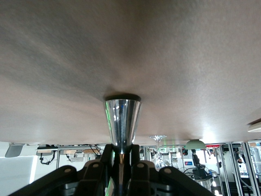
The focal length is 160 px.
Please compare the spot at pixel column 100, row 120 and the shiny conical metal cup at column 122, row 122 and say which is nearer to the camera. the shiny conical metal cup at column 122, row 122
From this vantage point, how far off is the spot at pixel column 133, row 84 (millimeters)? 124 mm
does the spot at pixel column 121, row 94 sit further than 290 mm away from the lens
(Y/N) N
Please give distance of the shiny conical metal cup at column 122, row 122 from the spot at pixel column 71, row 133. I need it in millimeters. 314 mm
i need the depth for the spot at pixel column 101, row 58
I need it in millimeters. 88 mm
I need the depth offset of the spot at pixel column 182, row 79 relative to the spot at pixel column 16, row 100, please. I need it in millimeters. -32 mm
